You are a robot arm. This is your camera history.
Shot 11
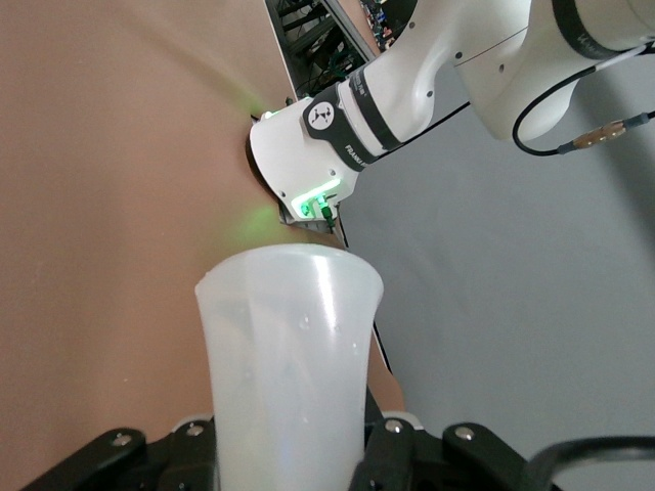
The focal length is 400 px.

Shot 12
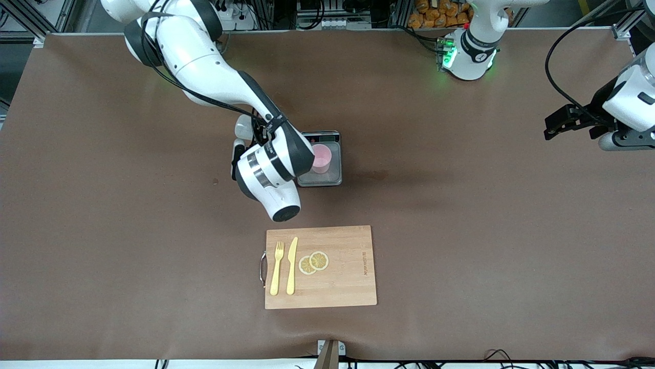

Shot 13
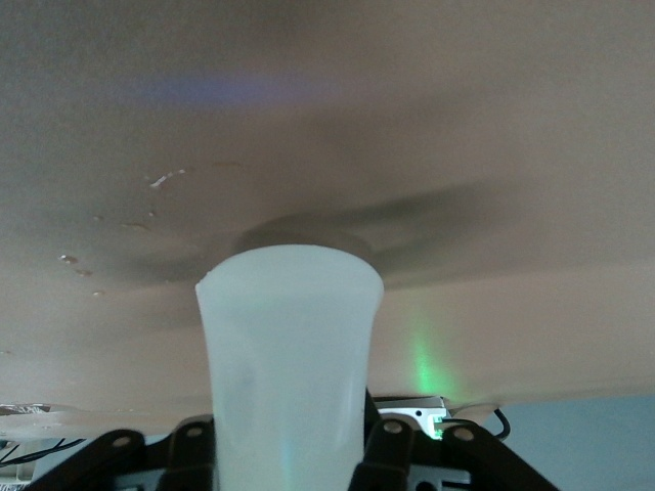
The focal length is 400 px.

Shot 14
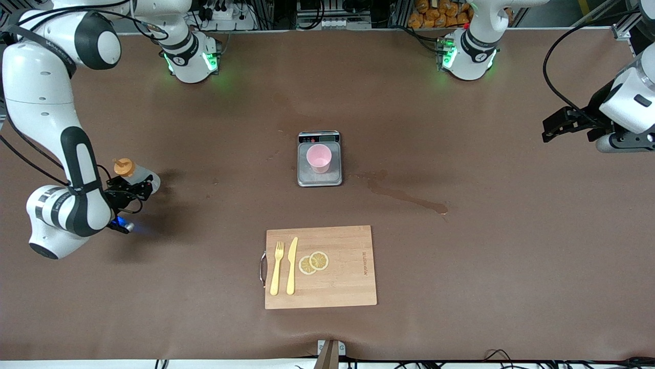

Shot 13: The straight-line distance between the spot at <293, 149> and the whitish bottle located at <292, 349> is 55 mm.
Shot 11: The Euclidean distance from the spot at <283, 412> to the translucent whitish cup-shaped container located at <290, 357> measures 15 mm.
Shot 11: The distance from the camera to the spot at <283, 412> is 110 mm.
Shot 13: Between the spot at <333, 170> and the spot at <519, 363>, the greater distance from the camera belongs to the spot at <519, 363>.
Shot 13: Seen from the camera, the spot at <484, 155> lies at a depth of 103 mm.
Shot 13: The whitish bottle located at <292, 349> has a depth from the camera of 112 mm.
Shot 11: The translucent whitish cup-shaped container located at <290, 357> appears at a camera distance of 114 mm.
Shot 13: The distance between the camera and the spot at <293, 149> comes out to 99 mm.
